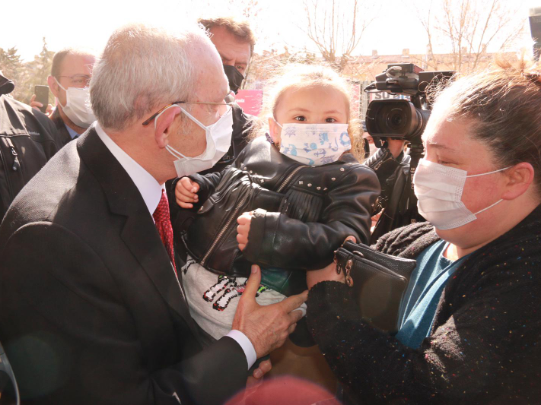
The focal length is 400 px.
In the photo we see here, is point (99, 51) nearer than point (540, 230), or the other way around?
point (540, 230)

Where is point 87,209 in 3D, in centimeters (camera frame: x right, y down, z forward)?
(-66, 2, 145)

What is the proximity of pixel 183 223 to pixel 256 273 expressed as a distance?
57 cm

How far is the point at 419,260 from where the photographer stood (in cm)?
186

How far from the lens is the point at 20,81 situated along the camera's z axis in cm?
3226

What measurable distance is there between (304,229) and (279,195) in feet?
0.99

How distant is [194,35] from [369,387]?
1.56 meters

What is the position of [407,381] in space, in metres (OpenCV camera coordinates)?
(0.46, 0.60, 1.35)

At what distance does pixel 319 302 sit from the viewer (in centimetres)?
163

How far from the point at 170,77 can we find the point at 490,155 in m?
1.28

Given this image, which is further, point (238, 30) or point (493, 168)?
point (238, 30)

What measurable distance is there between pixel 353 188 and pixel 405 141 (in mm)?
1685

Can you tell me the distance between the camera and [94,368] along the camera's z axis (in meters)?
1.31

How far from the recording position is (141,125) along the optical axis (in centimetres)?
167

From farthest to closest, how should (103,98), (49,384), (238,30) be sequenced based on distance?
(238,30) → (103,98) → (49,384)

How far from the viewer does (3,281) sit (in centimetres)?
132

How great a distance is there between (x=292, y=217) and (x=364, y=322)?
0.68m

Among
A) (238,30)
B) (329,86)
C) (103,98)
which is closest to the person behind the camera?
(103,98)

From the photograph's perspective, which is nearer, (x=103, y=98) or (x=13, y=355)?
(x=13, y=355)

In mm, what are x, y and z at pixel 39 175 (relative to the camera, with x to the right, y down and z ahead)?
(-931, -107, 1620)

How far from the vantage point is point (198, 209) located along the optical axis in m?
2.31

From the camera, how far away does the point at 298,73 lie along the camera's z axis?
95.0 inches

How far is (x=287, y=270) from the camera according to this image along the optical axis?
2.01m
